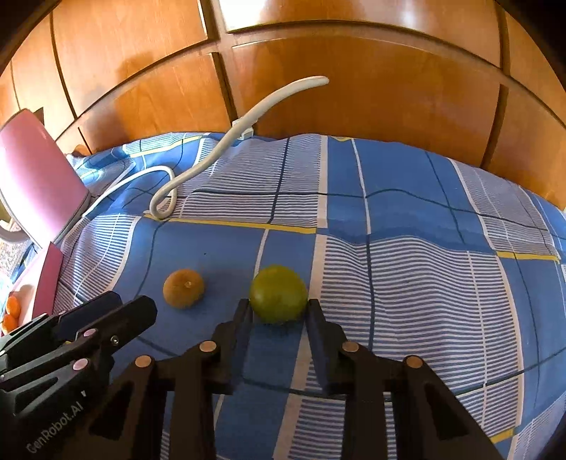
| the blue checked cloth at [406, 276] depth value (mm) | 126 |
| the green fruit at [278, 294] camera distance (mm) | 108 |
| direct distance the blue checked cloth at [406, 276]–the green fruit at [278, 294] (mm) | 88 |
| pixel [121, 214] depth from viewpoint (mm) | 192 |
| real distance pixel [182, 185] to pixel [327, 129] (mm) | 194 |
